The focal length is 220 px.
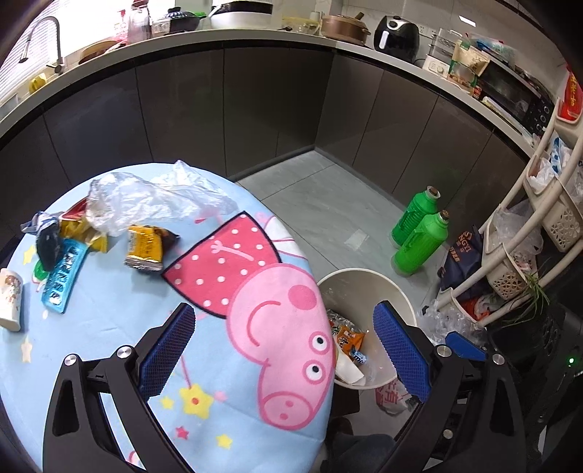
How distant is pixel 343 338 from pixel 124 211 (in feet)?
1.479

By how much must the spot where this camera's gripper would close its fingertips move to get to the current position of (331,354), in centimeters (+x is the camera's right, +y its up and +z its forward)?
(4.2, -6.8, 5.7)

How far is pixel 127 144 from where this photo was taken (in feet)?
1.915

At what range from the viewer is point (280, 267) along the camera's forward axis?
233 millimetres

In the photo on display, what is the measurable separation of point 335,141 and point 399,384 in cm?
133.5

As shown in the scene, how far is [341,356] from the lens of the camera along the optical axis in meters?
0.393

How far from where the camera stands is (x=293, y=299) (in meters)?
0.213

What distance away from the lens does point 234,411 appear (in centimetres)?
14.5

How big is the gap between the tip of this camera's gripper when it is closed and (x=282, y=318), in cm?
7.8

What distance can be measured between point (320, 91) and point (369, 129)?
1.195 ft

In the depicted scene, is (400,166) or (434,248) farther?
(400,166)

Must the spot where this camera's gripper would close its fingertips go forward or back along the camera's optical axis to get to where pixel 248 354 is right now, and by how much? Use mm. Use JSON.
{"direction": "forward", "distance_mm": 46}

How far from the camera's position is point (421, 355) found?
2.51 inches

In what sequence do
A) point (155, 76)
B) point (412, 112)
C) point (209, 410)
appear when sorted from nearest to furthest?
point (209, 410)
point (155, 76)
point (412, 112)

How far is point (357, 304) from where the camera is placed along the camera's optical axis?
432mm

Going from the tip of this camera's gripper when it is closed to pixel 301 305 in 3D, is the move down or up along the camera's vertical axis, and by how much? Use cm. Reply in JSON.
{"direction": "down", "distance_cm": 2.4}

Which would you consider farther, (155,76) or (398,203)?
(398,203)

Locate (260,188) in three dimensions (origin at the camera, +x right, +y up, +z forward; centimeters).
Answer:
(-13.4, 29.8, 115.6)

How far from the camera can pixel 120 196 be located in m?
0.192

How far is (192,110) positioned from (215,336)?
837mm

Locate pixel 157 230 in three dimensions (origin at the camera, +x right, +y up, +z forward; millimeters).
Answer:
(-132, 14, 202)

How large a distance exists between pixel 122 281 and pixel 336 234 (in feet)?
3.073

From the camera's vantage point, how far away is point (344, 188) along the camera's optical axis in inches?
49.00

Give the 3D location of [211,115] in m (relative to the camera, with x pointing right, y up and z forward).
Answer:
(-0.305, 0.528, 0.767)

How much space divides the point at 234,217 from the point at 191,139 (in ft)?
2.387

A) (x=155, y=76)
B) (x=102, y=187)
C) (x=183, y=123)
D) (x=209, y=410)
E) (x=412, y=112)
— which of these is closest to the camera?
(x=209, y=410)

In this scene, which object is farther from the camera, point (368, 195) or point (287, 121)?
point (368, 195)
